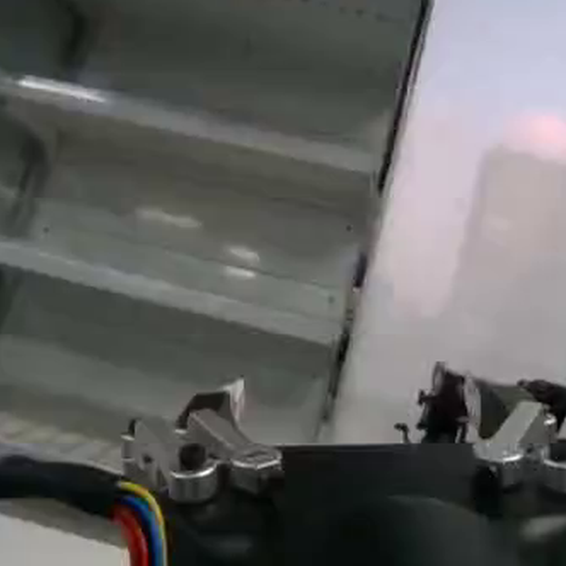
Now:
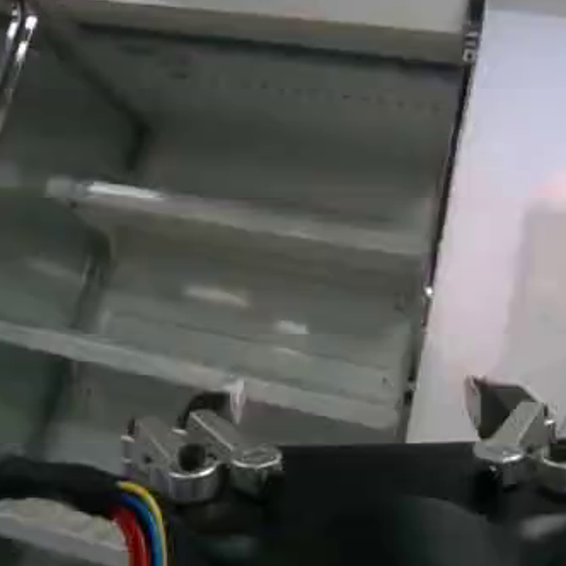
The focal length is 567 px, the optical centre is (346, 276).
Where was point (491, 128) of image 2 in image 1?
[454, 51]
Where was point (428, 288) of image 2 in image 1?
[380, 206]
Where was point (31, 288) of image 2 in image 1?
out of view
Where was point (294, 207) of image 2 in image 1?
[245, 120]
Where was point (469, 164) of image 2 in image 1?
[429, 87]
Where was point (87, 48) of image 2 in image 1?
out of view
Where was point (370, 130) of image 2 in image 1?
[329, 41]
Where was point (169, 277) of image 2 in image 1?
[110, 186]
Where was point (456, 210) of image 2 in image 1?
[412, 134]
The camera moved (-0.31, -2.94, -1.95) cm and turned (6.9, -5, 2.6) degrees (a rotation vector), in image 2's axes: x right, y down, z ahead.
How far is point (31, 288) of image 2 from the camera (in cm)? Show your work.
Match in image 1: out of view, so can't triangulate
Depth ≈ 135.2 cm
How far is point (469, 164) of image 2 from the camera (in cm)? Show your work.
Match in image 1: (429, 87)
Lens distortion: small
Without the rotation = (429, 87) rotated by (-6.9, 5, -2.6) degrees = (470, 153)
Disparity in y = 153 - 164 = -11 px
Pixels from centre = 153 - 276 = -123 px
Depth = (focal length × move down - pixels from centre × move ahead) / disparity = (567 × (-2.94) - (-123) × (-1.95)) / (-11) = (-1666.98 - 239.85) / (-11) = -1906.83 / (-11) = 173.3 cm
